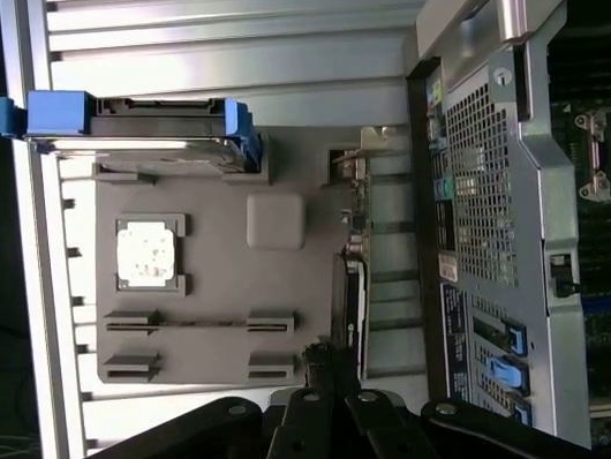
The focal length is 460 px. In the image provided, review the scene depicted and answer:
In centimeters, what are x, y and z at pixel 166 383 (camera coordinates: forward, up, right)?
(36.6, -12.5, -11.3)

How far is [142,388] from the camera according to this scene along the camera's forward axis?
0.375 metres

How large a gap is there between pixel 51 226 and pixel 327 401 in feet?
1.120

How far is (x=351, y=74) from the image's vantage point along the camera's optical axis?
36.8cm

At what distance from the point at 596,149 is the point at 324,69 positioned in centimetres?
22.2

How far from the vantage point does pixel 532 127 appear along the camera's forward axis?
8.57 inches

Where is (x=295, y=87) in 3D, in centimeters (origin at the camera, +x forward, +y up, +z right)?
(36.8, 11.6, -0.8)

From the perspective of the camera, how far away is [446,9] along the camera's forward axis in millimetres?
258

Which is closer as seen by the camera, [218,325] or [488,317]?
[488,317]

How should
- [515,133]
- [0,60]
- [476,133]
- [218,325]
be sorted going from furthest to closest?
[0,60] → [218,325] → [476,133] → [515,133]

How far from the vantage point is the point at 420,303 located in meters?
0.374

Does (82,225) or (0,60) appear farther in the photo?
(0,60)

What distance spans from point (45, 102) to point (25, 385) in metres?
1.262

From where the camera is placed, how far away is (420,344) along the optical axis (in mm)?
374

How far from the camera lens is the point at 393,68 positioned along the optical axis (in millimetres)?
367

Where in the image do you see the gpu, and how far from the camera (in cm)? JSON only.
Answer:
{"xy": [354, 286], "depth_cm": 29.1}

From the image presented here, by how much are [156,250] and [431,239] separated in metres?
0.214

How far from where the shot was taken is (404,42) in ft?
1.164
